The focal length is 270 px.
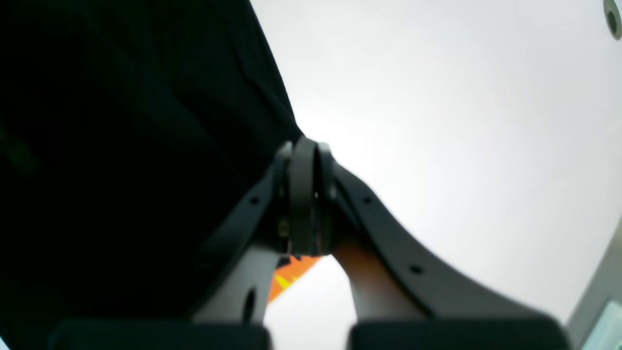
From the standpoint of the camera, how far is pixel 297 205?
9.3cm

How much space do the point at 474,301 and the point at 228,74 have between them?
181mm

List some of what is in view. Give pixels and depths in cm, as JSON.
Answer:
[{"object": "T-shirt", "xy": [122, 146], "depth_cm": 16.0}]

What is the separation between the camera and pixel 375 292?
68 mm

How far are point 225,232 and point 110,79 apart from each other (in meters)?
0.143

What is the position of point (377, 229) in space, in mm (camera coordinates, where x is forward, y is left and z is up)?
(71, -17, -14)

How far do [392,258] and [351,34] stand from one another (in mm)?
199

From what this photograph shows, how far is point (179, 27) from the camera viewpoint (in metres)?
0.168

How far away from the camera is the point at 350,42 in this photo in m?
0.211

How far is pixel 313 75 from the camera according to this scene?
20.7cm

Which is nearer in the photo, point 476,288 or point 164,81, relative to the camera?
point 476,288

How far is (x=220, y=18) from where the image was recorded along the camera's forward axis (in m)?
0.175

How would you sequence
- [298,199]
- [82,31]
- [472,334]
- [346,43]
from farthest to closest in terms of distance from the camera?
[346,43] → [82,31] → [298,199] → [472,334]

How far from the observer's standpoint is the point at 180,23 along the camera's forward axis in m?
0.168

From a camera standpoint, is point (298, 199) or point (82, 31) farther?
point (82, 31)

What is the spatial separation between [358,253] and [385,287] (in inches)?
0.61

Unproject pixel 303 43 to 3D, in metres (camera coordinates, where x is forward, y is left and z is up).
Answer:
(0.200, 0.007, 0.099)

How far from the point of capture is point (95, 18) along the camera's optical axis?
0.150m
